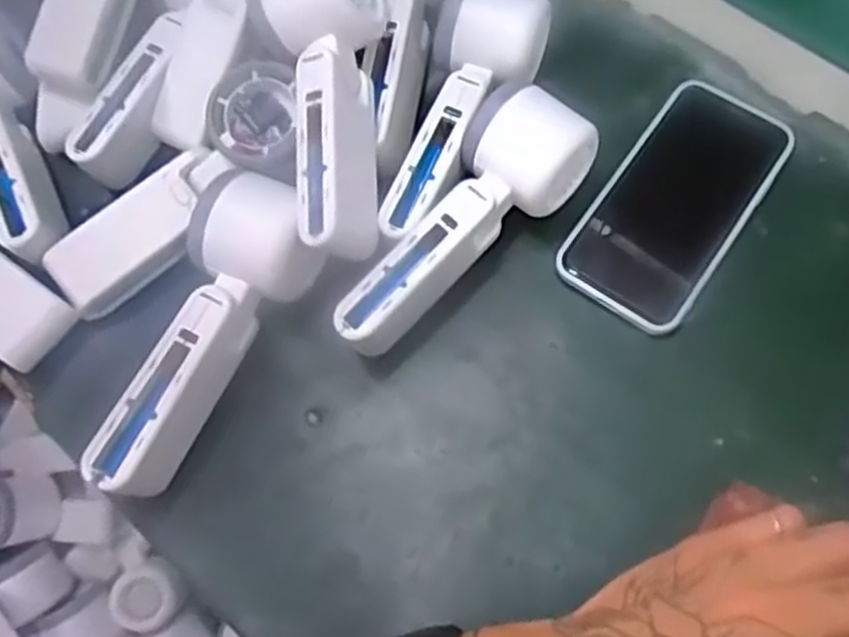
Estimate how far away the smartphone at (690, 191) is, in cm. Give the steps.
Edges: (741, 102), (604, 308)
Real size across the line of sight ≈ 13.6 cm
Size in the image = √((741 - 604)² + (308 - 102)²) = 247 px
Focal length ≈ 790 px
Depth = focal length × real size / size in the image = 790 × 13.6 / 247 = 43.5 cm
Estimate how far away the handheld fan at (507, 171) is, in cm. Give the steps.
Edges: (552, 95), (365, 356)
Real size across the line of sight ≈ 16.6 cm
Size in the image = √((552 - 365)² + (356 - 95)²) = 321 px
Depth = focal length × real size / size in the image = 790 × 16.6 / 321 = 40.9 cm
